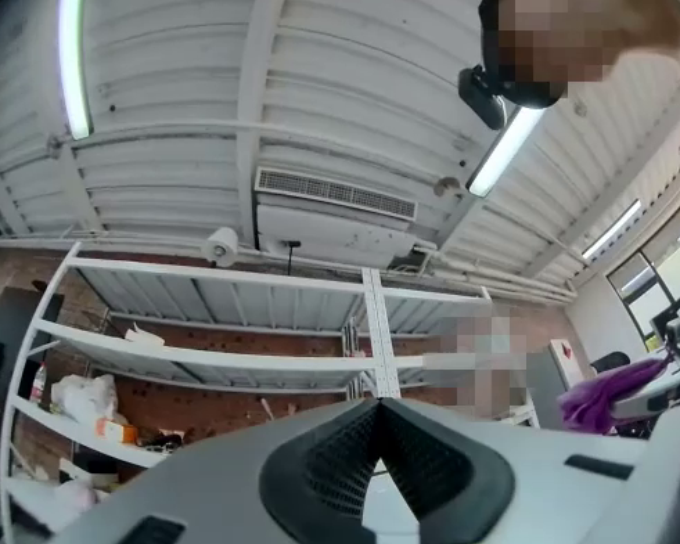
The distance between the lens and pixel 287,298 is 122.5 cm.
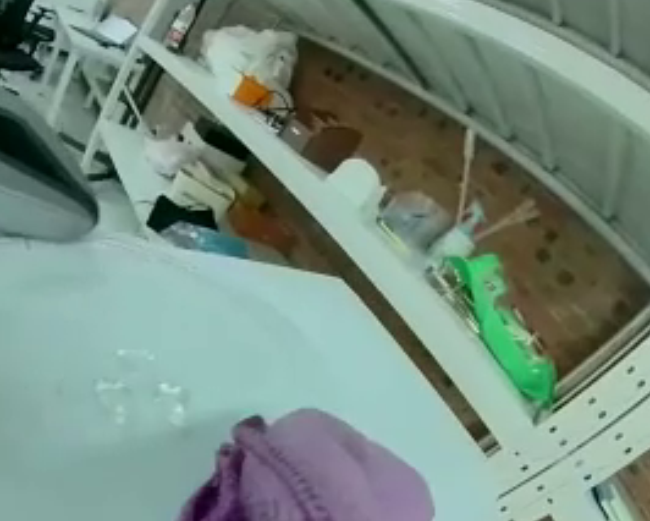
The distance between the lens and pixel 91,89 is 309.9 cm.
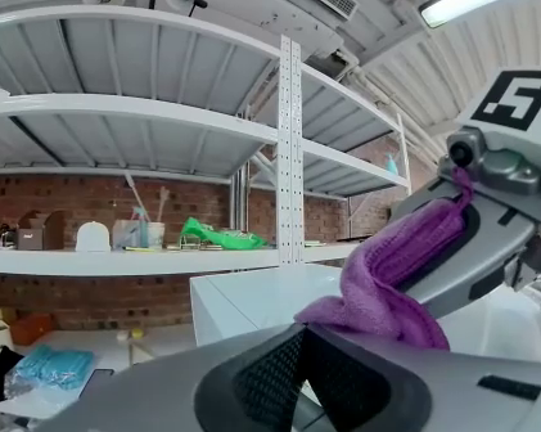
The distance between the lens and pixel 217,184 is 122.2 cm.
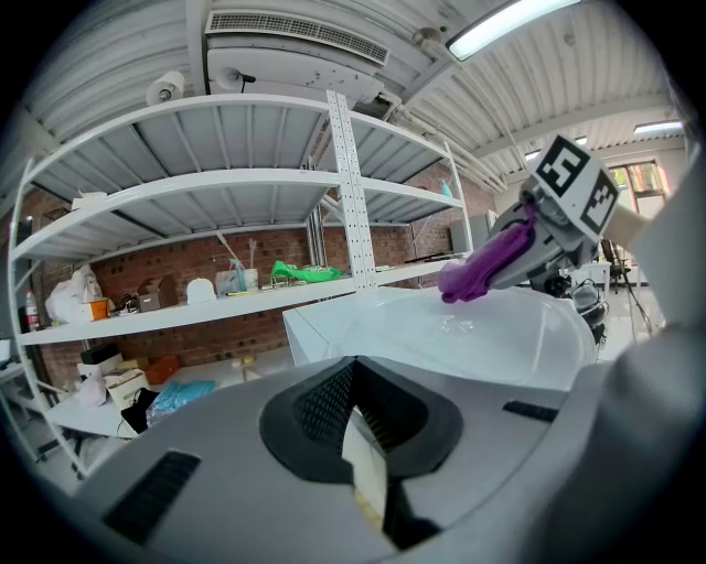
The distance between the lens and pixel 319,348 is 17.7 cm.
